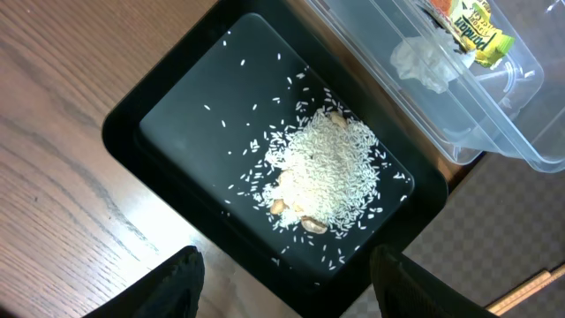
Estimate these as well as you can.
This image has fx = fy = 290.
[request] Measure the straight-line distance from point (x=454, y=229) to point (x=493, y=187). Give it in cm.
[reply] 6.4 cm
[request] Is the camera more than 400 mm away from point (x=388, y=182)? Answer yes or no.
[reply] No
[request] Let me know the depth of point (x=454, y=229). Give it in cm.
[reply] 31.5 cm
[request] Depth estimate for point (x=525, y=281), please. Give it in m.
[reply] 0.335 m
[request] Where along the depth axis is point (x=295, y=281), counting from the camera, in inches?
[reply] 11.9 in
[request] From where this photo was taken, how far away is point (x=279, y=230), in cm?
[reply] 29.3 cm
